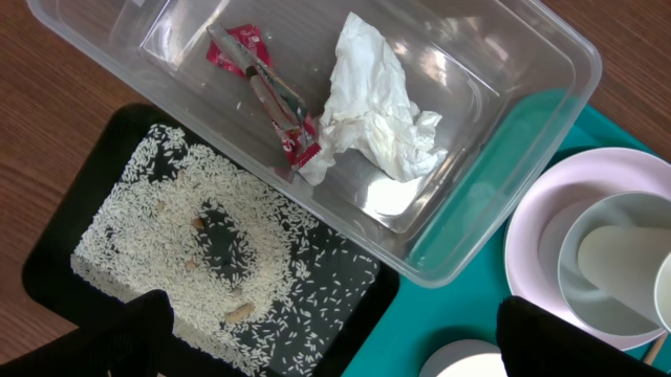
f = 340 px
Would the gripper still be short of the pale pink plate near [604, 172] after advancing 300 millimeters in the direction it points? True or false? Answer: false
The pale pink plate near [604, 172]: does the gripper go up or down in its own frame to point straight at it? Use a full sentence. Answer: In the end effector's frame, the vertical direction toward the pale pink plate near [604, 172] is down.
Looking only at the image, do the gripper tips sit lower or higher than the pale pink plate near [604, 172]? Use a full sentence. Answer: In the image, the gripper tips appear lower than the pale pink plate near [604, 172].
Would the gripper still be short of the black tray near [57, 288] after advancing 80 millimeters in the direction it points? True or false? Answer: true
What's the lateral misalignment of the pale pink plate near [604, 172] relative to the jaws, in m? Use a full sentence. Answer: Relative to the jaws, the side-to-side position of the pale pink plate near [604, 172] is 0.246 meters to the right.
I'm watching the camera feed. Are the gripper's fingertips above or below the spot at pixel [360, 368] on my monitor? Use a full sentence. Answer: The gripper's fingertips appear above the spot at pixel [360, 368] in the image.
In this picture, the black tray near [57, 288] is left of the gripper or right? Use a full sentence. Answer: The side of the gripper that the black tray near [57, 288] is on is the left.
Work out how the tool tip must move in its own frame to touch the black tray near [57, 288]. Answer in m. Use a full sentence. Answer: Using the gripper's own axes, the move from the fingertips to the black tray near [57, 288] is 0.259 meters to the left, 0.148 meters down and 0.168 meters forward.
